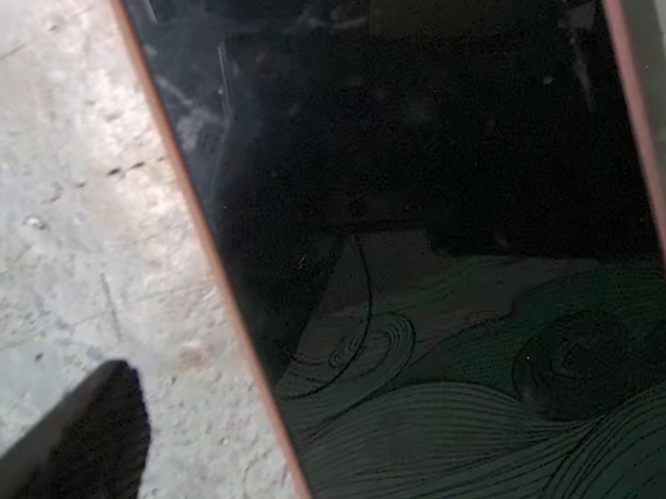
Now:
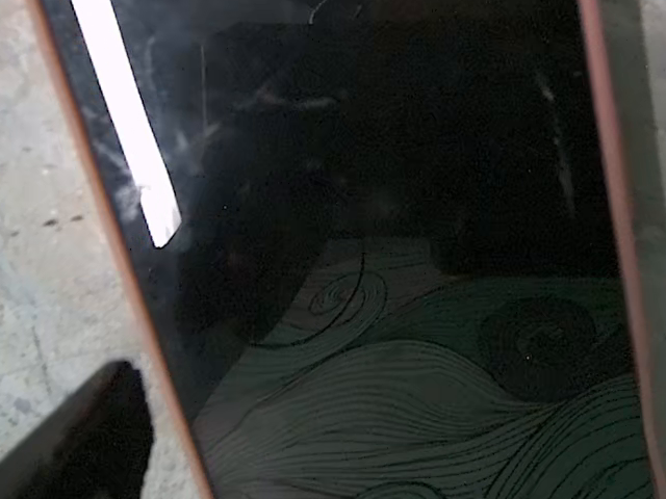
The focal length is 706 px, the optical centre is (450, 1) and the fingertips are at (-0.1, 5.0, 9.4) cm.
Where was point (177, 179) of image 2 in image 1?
[233, 105]
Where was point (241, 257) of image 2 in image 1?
[294, 177]
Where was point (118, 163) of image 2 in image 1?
[178, 96]
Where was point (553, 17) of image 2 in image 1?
out of view
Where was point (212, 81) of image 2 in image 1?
[260, 11]
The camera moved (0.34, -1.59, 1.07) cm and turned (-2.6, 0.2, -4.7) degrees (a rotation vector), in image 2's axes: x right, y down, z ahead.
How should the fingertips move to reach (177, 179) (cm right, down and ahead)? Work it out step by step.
Match in image 1: (233, 105)
Lens distortion: small
Corrected for the turn = (233, 105) rotated by (2.6, -0.2, 4.7) degrees = (225, 54)
Parallax in y = 54 − 179 = -125 px
Pixels from centre = 54 − 1 = 53 px
Depth = (focal length × move down − pixels from centre × move ahead) ÷ parallax = (706 × (-1.59) − 53 × 1.07) ÷ (-125) = (-1122.54 − 56.71) ÷ (-125) = -1179.25 ÷ (-125) = 9.4 cm
Right of the camera ≈ -3.7 cm
Down from the camera ≈ 2.2 cm
From the fingertips = (right, down, depth) − fingertips = (-3.7, 2.2, 9.4) − (-0.1, 5.0, 9.4) = (-3.6, -2.8, 0.0) cm
Would closing now pinch that exact spot? no
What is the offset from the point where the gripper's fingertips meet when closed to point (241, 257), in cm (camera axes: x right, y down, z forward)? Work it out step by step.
Match in image 1: (294, 177)
Lens distortion: small
Corrected for the turn = (294, 177) rotated by (2.6, -0.2, 4.7) degrees = (280, 130)
Parallax in y = 130 − 257 = -127 px
Pixels from centre = 130 − 1 = 129 px
Depth = (focal length × move down − pixels from centre × move ahead) ÷ parallax = (706 × (-1.59) − 129 × 1.07) ÷ (-127) = (-1122.54 − 138.03) ÷ (-127) = -1260.57 ÷ (-127) = 9.9 cm
Right of the camera ≈ -3.0 cm
Down from the camera ≈ 3.4 cm
From the fingertips = (right, down, depth) − fingertips = (-3.0, 3.4, 9.9) − (-0.1, 5.0, 9.4) = (-2.9, -1.6, 0.5) cm
Would closing now pinch that exact spot? maybe
